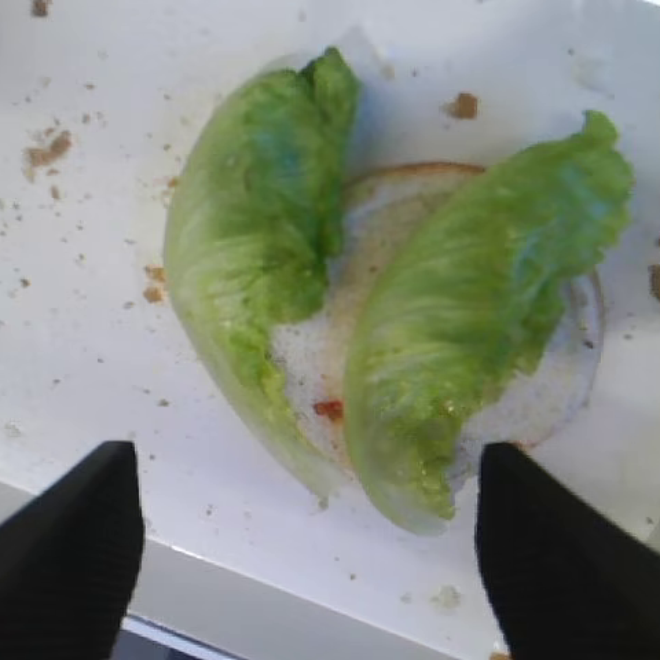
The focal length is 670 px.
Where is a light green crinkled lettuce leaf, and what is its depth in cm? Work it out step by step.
Location: (464, 312)
Endpoints: (396, 257), (545, 346)
Apparent size = √((545 - 396)² + (346 - 257)²) = 174 px
Physical size ≈ 4.2 cm
Depth = focal length · physical size / apparent size = 670 · 4.2 / 174 = 16.2 cm
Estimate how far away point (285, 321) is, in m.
0.168
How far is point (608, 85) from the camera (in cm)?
15.6
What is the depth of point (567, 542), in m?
0.084
